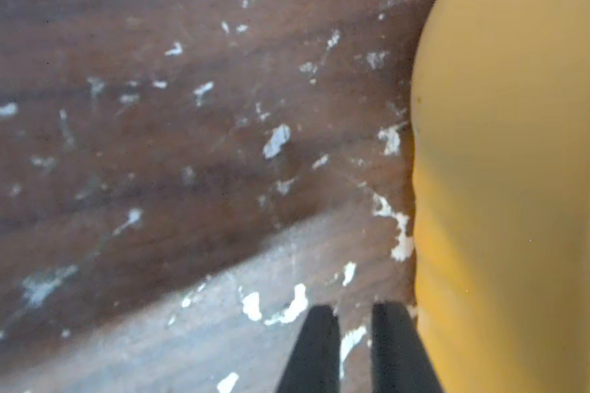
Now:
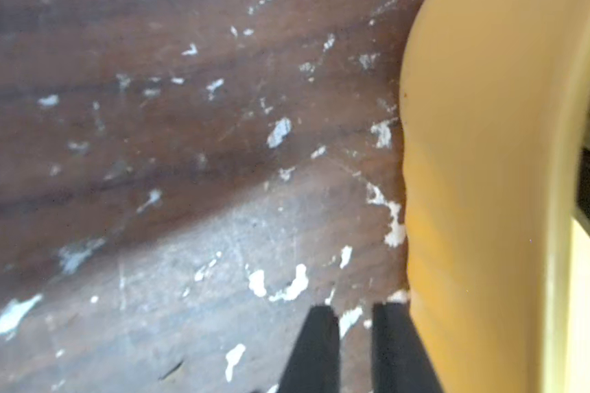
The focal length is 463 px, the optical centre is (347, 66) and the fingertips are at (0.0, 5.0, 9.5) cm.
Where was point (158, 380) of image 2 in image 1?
out of view
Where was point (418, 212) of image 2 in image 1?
[428, 224]
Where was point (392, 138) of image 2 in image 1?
[401, 144]
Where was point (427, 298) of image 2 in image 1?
[436, 316]
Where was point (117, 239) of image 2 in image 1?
[91, 266]
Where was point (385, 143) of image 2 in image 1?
[393, 150]
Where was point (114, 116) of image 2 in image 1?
[86, 126]
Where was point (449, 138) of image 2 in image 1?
[474, 153]
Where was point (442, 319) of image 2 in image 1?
[451, 339]
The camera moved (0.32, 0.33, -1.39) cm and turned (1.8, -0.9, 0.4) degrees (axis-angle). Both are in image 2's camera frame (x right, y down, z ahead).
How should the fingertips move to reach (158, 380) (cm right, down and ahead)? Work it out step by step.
In image 1: out of view, so can't triangulate
Estimated depth ≈ 11.5 cm
Right of the camera ≈ -4.7 cm
Down from the camera ≈ 7.3 cm
From the fingertips = (right, down, depth) − fingertips = (-4.7, 7.3, 11.5) − (0.0, 5.0, 9.5) = (-4.7, 2.3, 2.0) cm
Would the fingertips close on that exact spot? no
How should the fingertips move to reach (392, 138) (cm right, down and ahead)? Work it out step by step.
In image 1: (401, 144)
Lens distortion: small
With the camera's turn undone = (401, 144) rotated by (-1.8, 0.9, -0.4) degrees = (409, 159)
Disparity in y = 159 − 138 = 21 px
Pixels from centre = 159 − 66 = 93 px
Depth = (focal length × move down − pixels from centre × move ahead) ÷ disparity = (463 × 0.33 − 93 × (-1.39)) ÷ 21 = (152.79 − (-129.27)) ÷ 21 = 282.06 ÷ 21 = 13.4 cm
Right of the camera = (x − centre x) × depth ÷ focal length = (392 − 347) × 13.4 ÷ 463 = 1.3 cm
Down from the camera = (y − centre y) × depth ÷ focal length = (138 − 66) × 13.4 ÷ 463 = 2.1 cm
From the fingertips = (right, down, depth) − fingertips = (1.3, 2.1, 13.4) − (0.0, 5.0, 9.5) = (1.3, -2.9, 3.9) cm
Would the fingertips close on that exact spot? no
